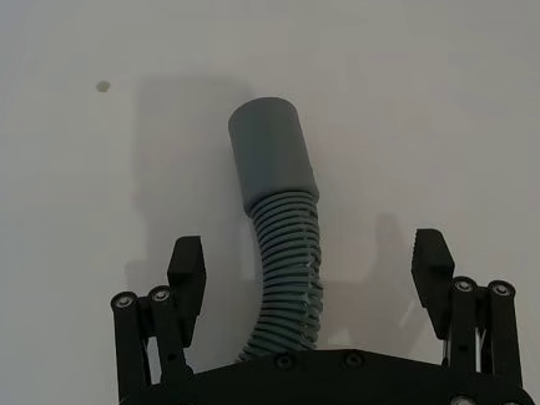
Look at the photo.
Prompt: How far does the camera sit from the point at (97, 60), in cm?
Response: 22 cm.

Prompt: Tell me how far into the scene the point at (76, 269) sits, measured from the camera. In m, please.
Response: It's 0.18 m away.

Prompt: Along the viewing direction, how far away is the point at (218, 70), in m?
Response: It's roughly 0.22 m from the lens.

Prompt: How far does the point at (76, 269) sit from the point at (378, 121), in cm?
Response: I get 14 cm.

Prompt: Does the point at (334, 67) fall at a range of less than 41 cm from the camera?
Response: yes

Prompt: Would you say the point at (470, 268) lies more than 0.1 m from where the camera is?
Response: yes

